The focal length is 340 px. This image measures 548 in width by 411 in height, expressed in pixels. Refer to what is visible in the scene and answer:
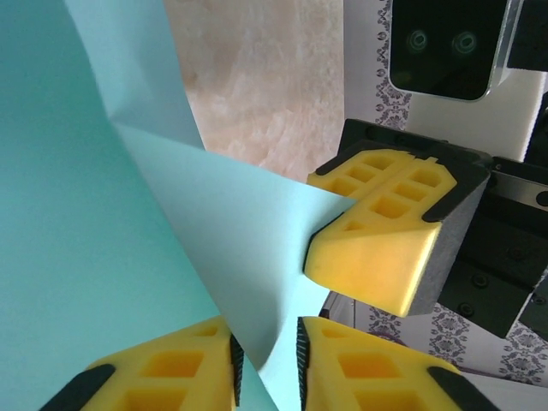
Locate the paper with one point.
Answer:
(128, 257)

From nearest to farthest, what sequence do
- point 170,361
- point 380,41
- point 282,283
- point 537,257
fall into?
point 170,361 < point 282,283 < point 537,257 < point 380,41

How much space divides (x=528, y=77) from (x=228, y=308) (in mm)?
136

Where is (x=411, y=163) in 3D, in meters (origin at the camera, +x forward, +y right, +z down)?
(0.128, 0.055, -0.017)

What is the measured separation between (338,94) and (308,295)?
0.469 m

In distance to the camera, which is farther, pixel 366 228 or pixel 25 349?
pixel 25 349

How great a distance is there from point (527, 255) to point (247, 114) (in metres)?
0.227

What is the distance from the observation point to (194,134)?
0.779ft

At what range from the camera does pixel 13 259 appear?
13.9 cm

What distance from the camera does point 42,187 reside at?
14.3cm

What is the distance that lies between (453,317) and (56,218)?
0.747 metres

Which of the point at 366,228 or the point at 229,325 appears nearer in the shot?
the point at 229,325

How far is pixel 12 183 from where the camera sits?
0.135 meters

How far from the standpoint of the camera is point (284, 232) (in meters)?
0.085

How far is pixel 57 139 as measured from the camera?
143mm

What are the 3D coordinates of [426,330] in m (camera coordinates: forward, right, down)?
(0.722, 0.343, 0.265)

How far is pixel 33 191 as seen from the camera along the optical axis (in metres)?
0.142

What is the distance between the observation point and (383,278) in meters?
0.103
